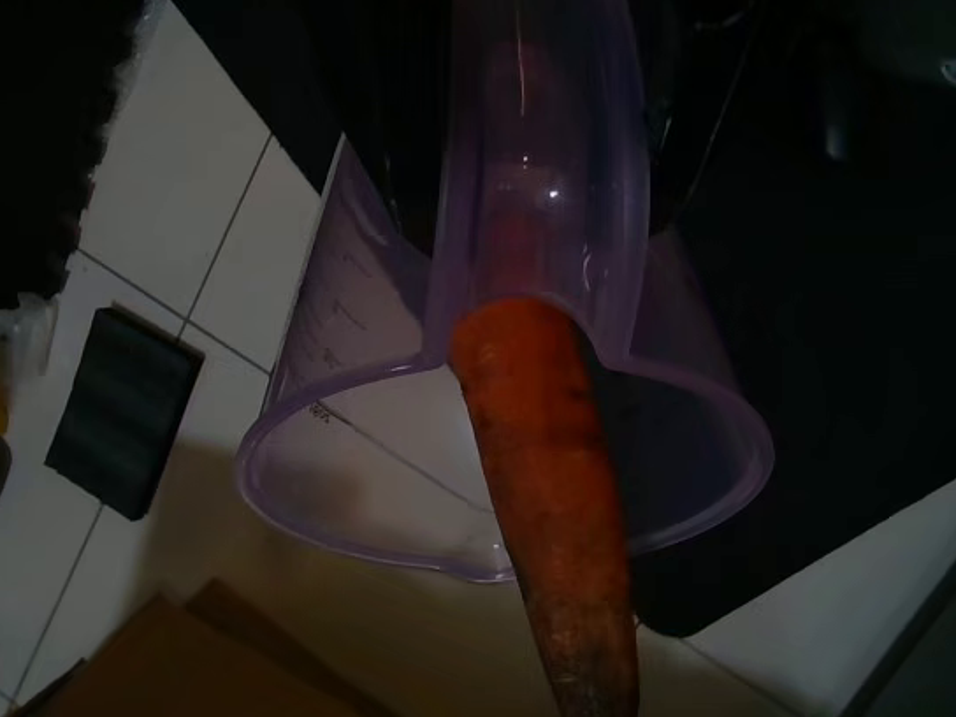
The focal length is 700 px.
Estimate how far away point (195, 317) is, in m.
0.830
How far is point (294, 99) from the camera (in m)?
0.758
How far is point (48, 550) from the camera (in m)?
0.916
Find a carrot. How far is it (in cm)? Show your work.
Pixel: (552, 478)
Edge pixels: (503, 538), (620, 506)
Apparent size = √((620 − 503)² + (538 − 506)²) = 121 px
Actual size ≈ 1.8 cm
Depth = focal length × actual size / apparent size = 700 × 1.8 / 121 = 10.4 cm
